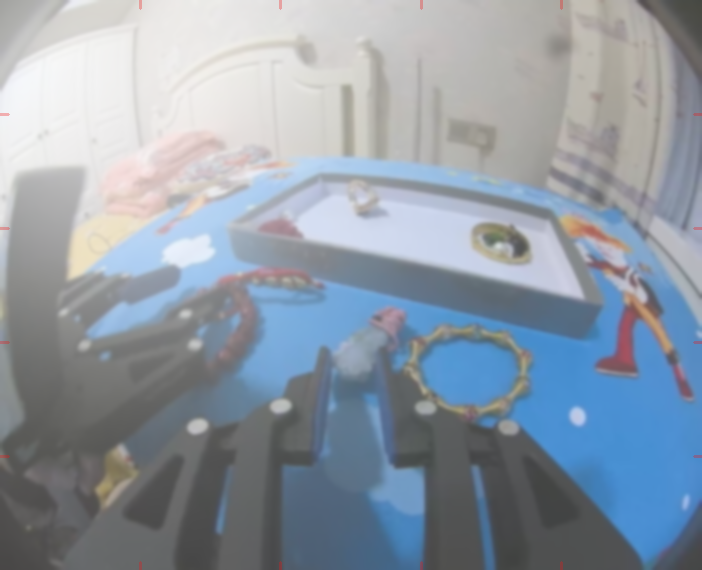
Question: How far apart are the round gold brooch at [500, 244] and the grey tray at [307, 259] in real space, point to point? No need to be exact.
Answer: Just about 0.16 m.

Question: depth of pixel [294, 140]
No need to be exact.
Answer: Estimated at 1.02 m.

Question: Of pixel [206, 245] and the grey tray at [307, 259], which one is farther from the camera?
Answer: Looks like pixel [206, 245].

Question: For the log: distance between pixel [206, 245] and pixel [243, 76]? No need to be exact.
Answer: Close to 1.18 m.

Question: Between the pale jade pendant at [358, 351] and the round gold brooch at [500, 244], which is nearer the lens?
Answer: Looks like the pale jade pendant.

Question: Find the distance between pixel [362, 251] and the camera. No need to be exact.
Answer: Pixel [362, 251] sits about 0.17 m away.

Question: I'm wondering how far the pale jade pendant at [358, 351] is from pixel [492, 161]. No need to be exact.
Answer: Somewhere around 0.97 m.

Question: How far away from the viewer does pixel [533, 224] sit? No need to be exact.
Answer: 0.25 m.

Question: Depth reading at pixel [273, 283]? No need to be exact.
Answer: That's 0.19 m.

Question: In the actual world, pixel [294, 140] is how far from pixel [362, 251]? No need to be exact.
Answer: Roughly 1.08 m in a straight line.

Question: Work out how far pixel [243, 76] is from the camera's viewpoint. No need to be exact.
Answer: Close to 0.88 m.

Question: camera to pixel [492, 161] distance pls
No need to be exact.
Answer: That's 0.80 m.

